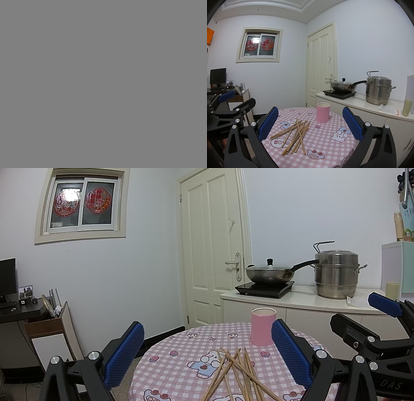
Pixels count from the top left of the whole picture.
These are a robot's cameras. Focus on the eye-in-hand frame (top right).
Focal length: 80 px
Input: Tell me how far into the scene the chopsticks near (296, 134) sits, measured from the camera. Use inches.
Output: 12.7 in
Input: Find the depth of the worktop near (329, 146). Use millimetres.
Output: 245 mm
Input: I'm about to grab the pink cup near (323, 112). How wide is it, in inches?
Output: 3.0 in
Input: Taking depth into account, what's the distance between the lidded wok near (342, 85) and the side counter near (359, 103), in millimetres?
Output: 252 mm
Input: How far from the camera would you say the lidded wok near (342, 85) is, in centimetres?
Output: 75.5 cm
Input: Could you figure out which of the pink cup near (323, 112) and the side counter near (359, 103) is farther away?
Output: The side counter
